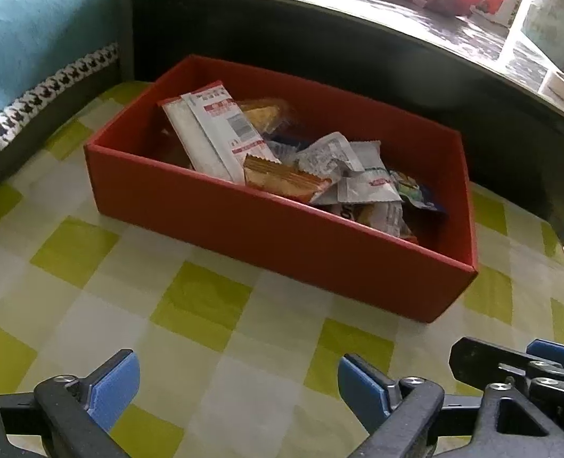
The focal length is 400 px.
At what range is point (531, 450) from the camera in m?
0.060

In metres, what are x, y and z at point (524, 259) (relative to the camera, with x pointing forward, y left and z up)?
(0.362, -0.256, -0.025)

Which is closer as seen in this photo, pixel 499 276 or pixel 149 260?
pixel 149 260

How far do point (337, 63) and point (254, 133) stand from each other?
152 mm

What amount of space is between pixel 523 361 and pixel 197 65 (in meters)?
0.384

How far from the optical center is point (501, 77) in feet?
1.113

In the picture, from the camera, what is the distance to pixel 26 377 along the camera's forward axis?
0.206 meters

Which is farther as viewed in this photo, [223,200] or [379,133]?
[379,133]

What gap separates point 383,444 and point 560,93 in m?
0.486

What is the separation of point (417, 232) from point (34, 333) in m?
0.316

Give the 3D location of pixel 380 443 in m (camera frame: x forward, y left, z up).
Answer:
(0.070, -0.021, -0.042)

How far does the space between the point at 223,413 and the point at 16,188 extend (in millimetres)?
270

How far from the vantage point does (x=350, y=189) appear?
11.53 inches

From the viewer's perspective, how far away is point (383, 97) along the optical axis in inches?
15.78

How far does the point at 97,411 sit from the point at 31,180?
304 mm

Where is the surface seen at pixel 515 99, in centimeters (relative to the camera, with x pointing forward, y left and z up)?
(34.9, -24.5, 14.0)

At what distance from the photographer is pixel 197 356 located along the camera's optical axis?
24.3 cm

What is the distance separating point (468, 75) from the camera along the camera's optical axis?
35.1cm

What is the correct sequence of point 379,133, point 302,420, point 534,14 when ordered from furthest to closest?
point 534,14 > point 379,133 > point 302,420

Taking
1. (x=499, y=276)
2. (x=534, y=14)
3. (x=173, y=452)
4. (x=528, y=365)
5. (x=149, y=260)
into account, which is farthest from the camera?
(x=534, y=14)

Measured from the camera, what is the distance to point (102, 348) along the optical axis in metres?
0.232

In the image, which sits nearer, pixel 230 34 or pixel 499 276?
pixel 499 276

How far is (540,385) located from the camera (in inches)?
3.68
